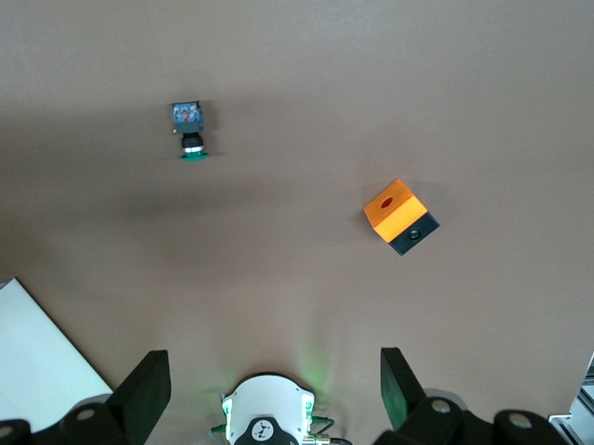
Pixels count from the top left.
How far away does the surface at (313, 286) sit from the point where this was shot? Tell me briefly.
From where the picture was taken, the surface at (313, 286) is about 63.3 cm away.

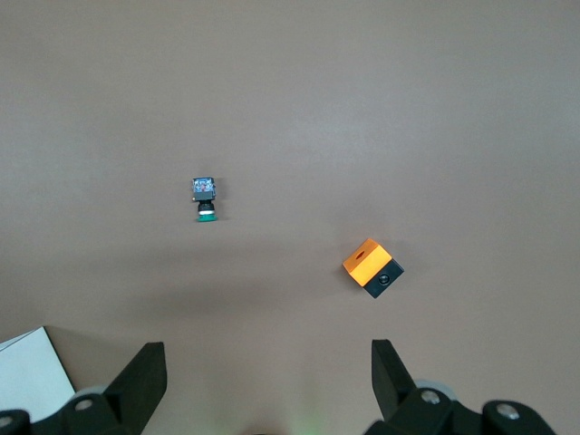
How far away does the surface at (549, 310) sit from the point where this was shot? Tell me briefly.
From where the picture was taken, the surface at (549, 310) is about 69.5 cm away.

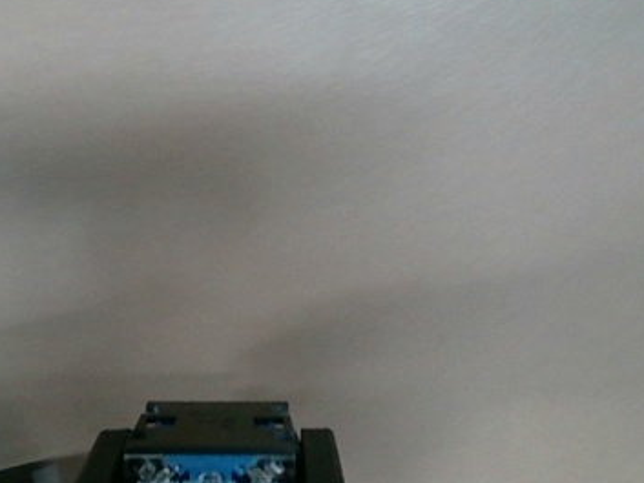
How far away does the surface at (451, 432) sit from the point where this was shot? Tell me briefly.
From where the picture was taken, the surface at (451, 432) is about 20.2 cm away.

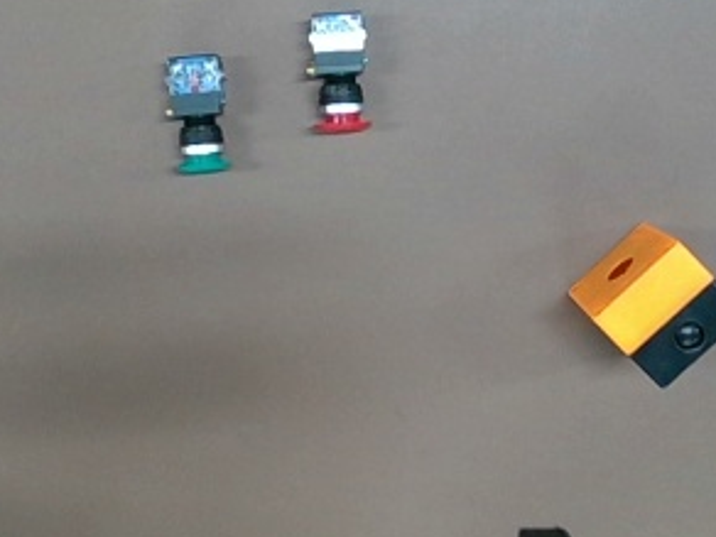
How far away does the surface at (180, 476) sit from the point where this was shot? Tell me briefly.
From where the picture was taken, the surface at (180, 476) is about 70.4 cm away.

